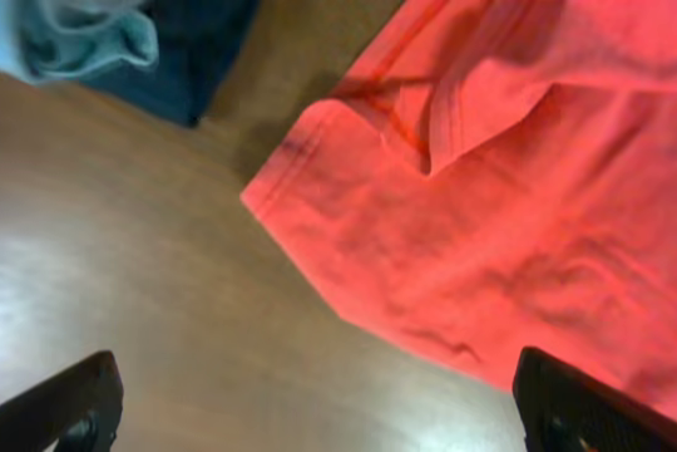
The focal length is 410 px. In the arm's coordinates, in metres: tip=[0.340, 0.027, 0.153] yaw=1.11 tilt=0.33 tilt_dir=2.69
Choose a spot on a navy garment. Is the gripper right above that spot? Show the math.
Navy garment: at (203, 25)
Where the gripper would land: (320, 249)
Offset right in the picture ≈ -0.060 m
Offset up in the picture ≈ 0.122 m
Picture right, in the arm's axes = (cos(yaw), sin(yaw)) = (cos(1.11), sin(1.11)) = (0.445, 0.896)
Picture up, in the arm's axes = (-sin(yaw), cos(yaw)) = (-0.896, 0.445)
Move = offset right × picture right + offset up × picture up = -0.060 × (0.445, 0.896) + 0.122 × (-0.896, 0.445) = (-0.136, 0.001) m
Goal = tip + move = (0.340, 0.027) + (-0.136, 0.001) = (0.204, 0.028) m
Distance to move = √((-0.136)² + 0.001²) = 0.136 m
Lined up (within 0.02 m)? 0.136 ≥ 0.02, so no
